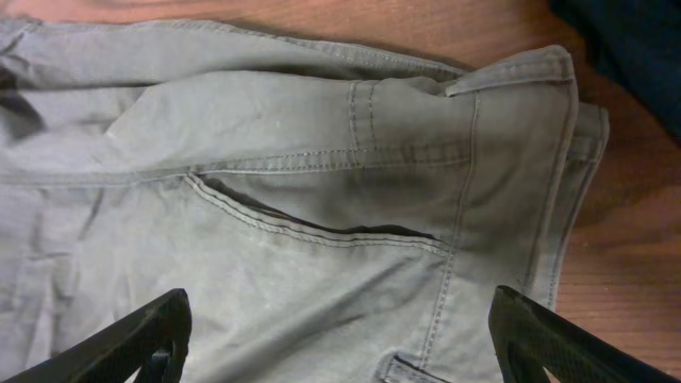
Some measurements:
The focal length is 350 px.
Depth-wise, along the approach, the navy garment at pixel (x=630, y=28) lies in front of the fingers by 104 millimeters.
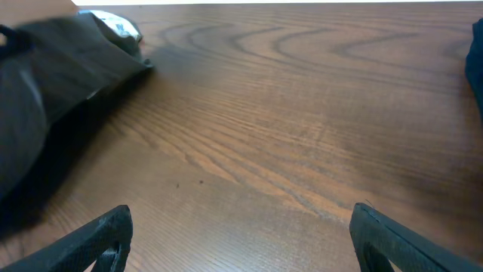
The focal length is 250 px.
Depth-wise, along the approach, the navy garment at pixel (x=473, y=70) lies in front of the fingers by 208 millimeters.
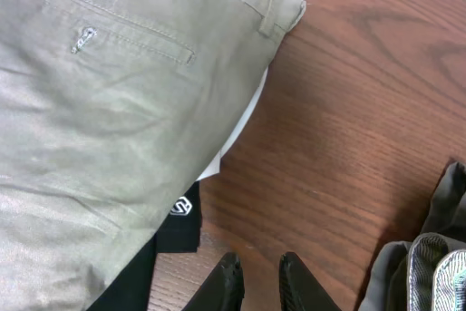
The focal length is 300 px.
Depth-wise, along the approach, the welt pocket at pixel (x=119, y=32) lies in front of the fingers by 155 millimeters.
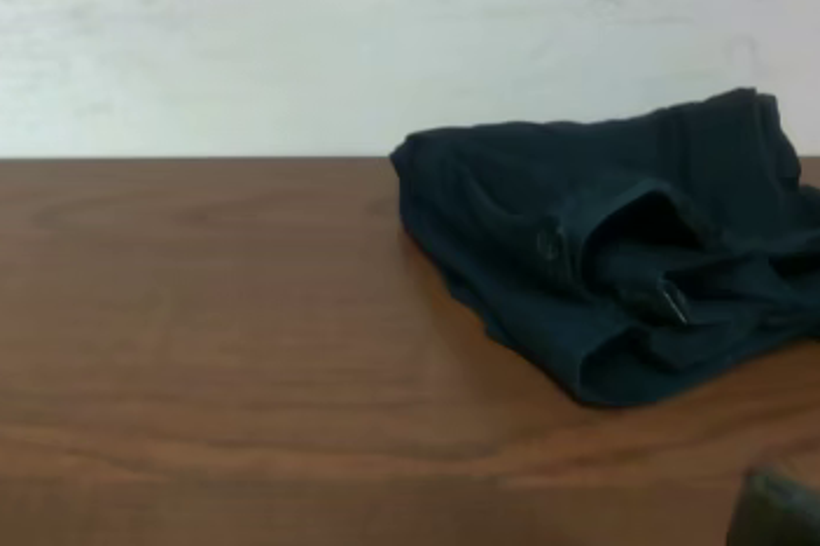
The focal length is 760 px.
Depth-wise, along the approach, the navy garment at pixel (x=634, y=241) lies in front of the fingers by 276 millimeters.
